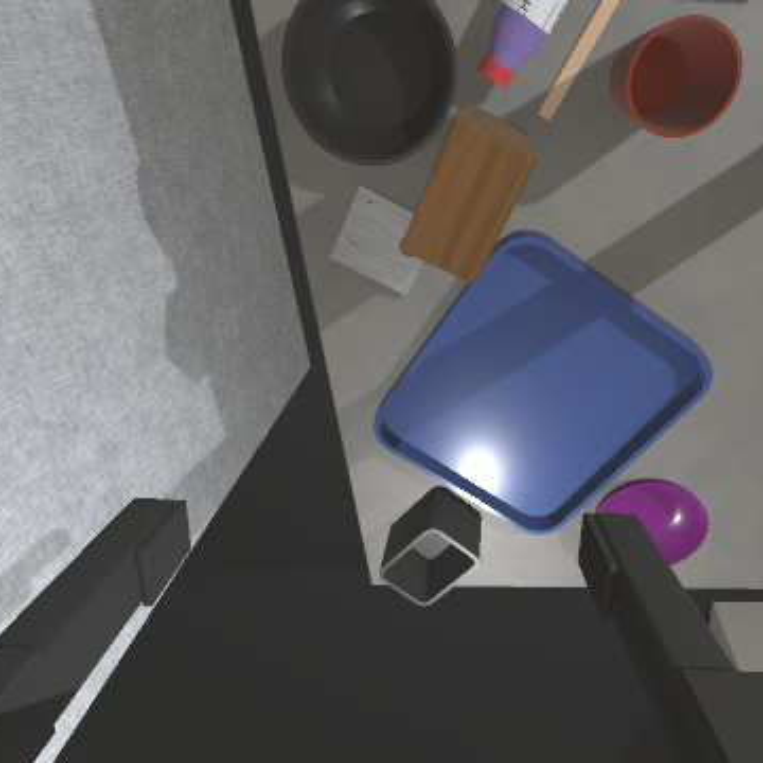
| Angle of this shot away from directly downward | 30 degrees |
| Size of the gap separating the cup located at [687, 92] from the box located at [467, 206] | 7.1 cm |
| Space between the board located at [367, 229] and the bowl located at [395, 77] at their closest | 3.3 cm |
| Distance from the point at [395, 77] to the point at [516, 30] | 11.7 cm |
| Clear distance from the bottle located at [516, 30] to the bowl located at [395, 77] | 1.9 cm |
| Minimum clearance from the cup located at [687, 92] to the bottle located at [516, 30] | 5.8 cm |
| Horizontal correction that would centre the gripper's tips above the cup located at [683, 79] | 18.1 cm |
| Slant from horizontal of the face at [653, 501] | 1 degree |
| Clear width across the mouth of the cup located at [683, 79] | 7.0 cm |
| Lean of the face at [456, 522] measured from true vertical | 0 degrees |
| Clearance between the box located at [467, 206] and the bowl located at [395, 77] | 1.2 cm |
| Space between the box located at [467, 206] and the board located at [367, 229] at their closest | 1.7 cm |
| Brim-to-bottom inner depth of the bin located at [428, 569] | 7.4 cm |
